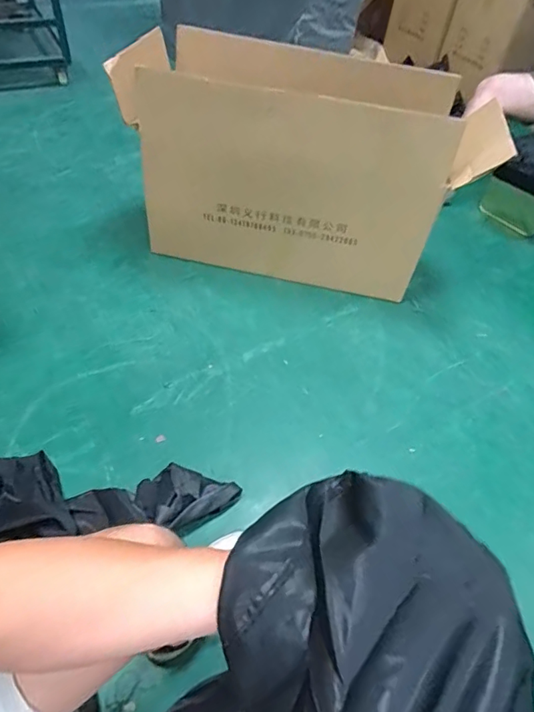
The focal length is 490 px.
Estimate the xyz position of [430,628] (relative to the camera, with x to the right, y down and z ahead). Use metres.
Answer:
(0.105, 0.175, 0.314)

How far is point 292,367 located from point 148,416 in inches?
15.15

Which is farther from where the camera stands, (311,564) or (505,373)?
(505,373)

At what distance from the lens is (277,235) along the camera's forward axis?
138.9cm

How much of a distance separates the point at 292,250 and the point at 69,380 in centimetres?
69.9

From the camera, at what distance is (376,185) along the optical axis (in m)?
1.257

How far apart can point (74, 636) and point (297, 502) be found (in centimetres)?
19.3

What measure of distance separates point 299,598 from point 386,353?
41.03 inches

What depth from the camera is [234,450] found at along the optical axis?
3.596 feet

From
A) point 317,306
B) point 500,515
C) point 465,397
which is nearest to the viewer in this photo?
point 500,515

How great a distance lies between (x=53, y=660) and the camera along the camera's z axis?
360 mm

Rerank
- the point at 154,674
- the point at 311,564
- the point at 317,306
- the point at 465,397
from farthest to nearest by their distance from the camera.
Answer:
the point at 317,306, the point at 465,397, the point at 154,674, the point at 311,564

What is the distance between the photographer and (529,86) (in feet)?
5.867

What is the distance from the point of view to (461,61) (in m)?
2.234

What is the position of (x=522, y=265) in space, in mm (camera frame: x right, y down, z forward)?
(866, -307, 1658)

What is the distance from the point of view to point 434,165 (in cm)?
116.8

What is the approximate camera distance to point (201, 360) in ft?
4.145

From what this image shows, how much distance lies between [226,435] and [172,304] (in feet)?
1.482

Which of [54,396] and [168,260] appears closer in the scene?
[54,396]

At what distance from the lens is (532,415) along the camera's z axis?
1.256 m

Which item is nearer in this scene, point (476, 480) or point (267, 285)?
point (476, 480)

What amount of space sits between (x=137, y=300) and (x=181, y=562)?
3.531ft

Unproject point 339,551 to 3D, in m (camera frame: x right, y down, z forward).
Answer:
(0.053, 0.142, 0.356)
